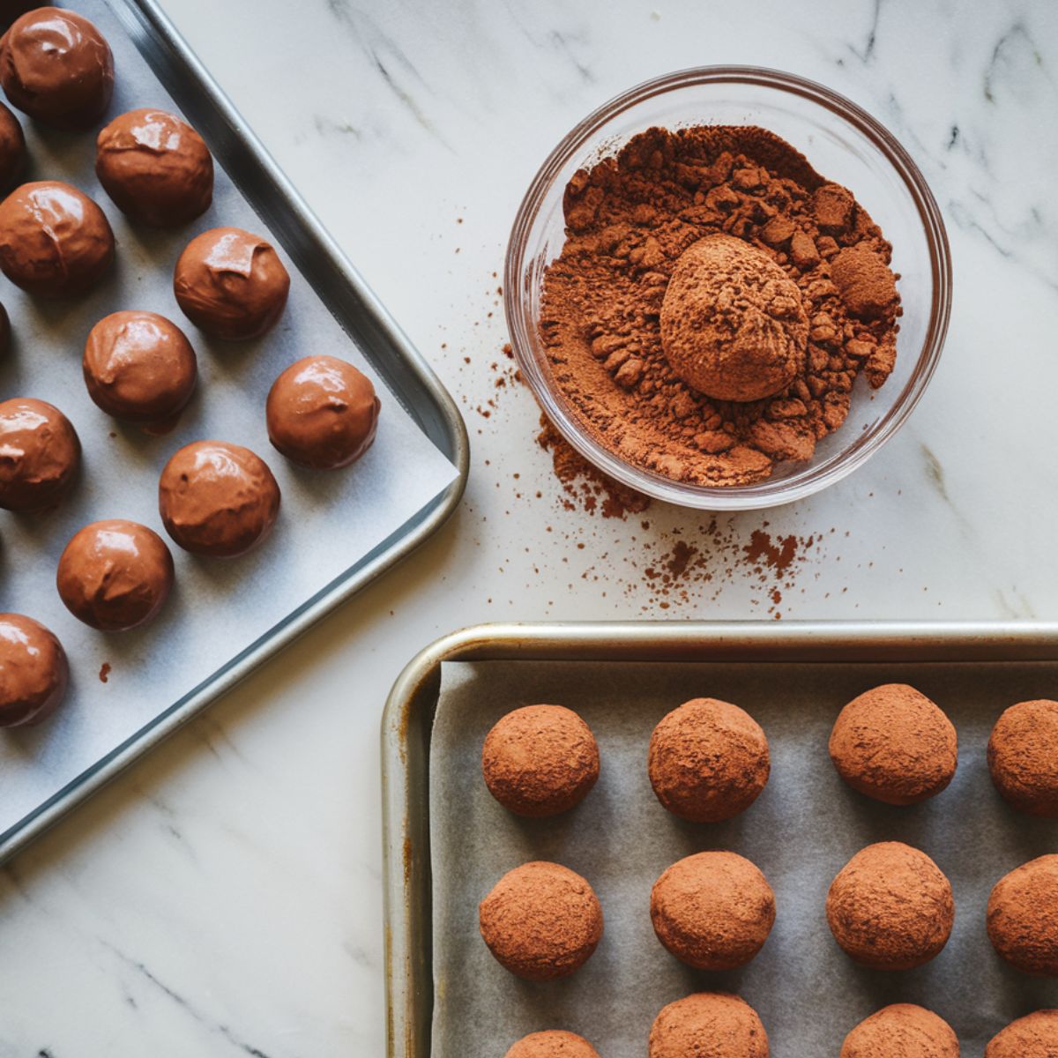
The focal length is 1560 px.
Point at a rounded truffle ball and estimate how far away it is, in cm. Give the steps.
Location: (894, 745)
Opposite edges: (836, 720), (954, 771)
Span in the image = √((954 - 836)² + (771 - 720)²) = 129 px
Real span ≈ 3.3 cm
Depth = focal length · real span / span in the image = 1560 · 3.3 / 129 = 39.9 cm
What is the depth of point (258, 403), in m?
0.430
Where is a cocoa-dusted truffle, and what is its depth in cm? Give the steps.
Location: (890, 906)
Opposite edges: (853, 856), (929, 959)
Span in the image = √((929 - 853)² + (959 - 856)²) = 128 px
Real span ≈ 3.2 cm
Depth = focal length · real span / span in the image = 1560 · 3.2 / 128 = 39.0 cm
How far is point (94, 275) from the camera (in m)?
0.423
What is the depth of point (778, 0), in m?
0.431
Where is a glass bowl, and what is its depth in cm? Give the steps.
Location: (837, 162)
Opposite edges: (548, 159), (938, 349)
Span in the image = √((938 - 548)² + (349 - 159)²) = 434 px
Real span ≈ 11.6 cm
Depth = focal length · real span / span in the image = 1560 · 11.6 / 434 = 41.7 cm
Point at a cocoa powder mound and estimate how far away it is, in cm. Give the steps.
Location: (641, 269)
Opposite edges: (676, 478), (749, 126)
Span in the image = √((749 - 676)² + (478 - 126)²) = 359 px
Real span ≈ 9.5 cm
Depth = focal length · real span / span in the image = 1560 · 9.5 / 359 = 41.3 cm
